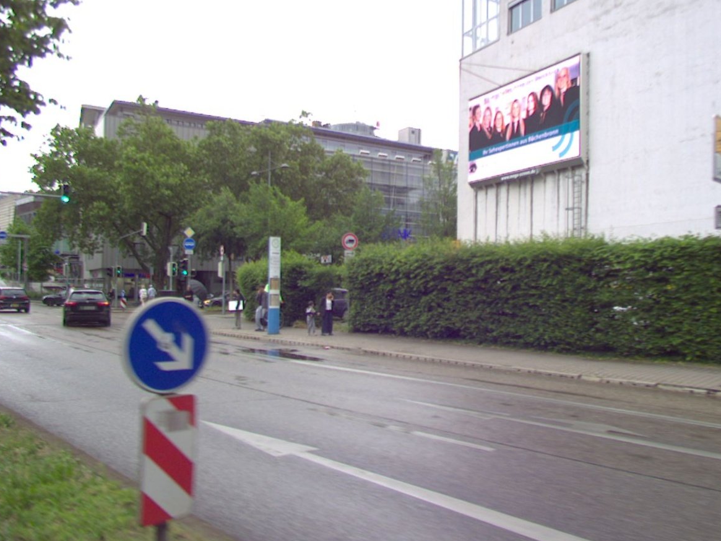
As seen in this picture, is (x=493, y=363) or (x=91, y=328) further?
(x=91, y=328)

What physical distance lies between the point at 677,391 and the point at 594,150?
2351 centimetres

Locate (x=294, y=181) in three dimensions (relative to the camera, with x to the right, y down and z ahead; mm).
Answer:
(-5685, -7479, 53460)

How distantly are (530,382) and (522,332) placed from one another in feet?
16.8

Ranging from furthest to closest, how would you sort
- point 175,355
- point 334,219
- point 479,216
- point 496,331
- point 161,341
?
point 334,219, point 479,216, point 161,341, point 496,331, point 175,355

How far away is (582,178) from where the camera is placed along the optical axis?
32.3 meters

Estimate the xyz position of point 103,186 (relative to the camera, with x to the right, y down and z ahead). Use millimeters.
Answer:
(-20996, -6685, 51191)

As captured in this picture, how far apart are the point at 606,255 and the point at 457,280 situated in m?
4.61

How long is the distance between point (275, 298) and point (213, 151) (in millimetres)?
36440

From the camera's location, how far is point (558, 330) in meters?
15.4

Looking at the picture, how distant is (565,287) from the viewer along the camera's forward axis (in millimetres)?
15155

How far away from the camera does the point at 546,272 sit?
1554cm

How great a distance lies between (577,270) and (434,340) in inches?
217

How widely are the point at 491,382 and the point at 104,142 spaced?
51694mm

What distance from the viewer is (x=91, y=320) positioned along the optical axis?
81.0 feet

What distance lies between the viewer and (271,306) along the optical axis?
80.4 feet

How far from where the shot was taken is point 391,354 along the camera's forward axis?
16.1 m

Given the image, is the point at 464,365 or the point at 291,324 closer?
the point at 464,365

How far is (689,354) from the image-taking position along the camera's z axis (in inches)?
526

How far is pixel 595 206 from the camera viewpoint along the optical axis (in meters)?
31.6

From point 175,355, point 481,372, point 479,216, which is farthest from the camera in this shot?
point 479,216

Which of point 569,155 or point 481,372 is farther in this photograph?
point 569,155

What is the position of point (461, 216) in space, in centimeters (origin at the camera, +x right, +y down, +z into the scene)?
(684, -354, 4154)
